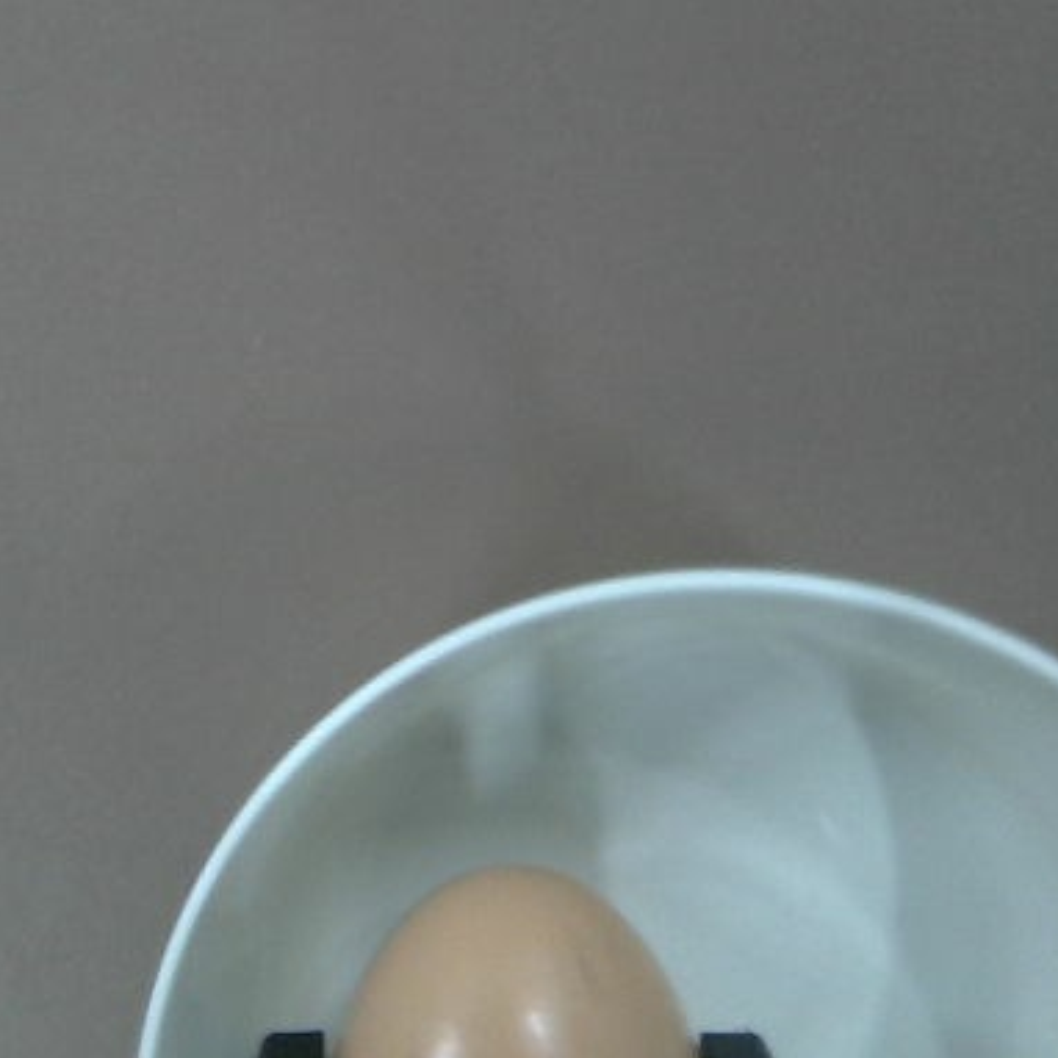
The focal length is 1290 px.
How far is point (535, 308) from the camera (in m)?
0.173
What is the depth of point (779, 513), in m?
0.171
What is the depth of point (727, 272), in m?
0.171
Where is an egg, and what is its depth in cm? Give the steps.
Position in the image: (510, 965)
Edge pixels: (372, 963), (655, 963)
Size in pixels = 655 - 372 = 283 px
Real size ~ 3.3 cm
Distance from the camera = focal length * real size / size in pixels = 1290 * 3.3 / 283 = 15.0 cm
